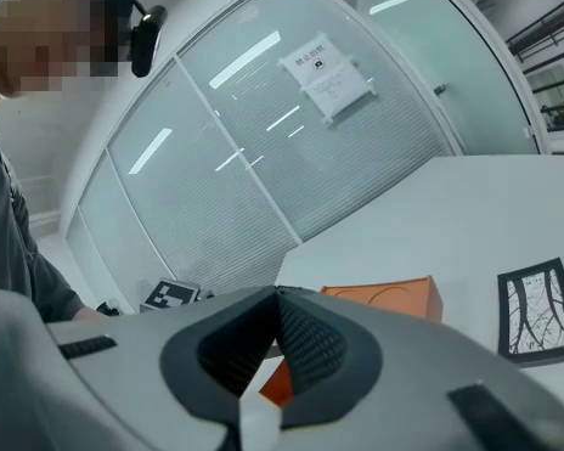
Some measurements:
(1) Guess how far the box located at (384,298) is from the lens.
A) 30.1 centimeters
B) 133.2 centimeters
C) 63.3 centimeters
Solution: A) 30.1 centimeters
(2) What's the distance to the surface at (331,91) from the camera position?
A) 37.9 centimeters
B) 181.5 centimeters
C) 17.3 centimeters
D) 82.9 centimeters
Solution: D) 82.9 centimeters
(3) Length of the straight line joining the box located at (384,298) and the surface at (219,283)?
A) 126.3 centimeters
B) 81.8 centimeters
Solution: A) 126.3 centimeters
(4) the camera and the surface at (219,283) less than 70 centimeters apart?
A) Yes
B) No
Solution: B) No
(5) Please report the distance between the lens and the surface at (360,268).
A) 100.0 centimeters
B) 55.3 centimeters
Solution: B) 55.3 centimeters
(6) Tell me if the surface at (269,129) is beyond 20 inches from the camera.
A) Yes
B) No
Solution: A) Yes
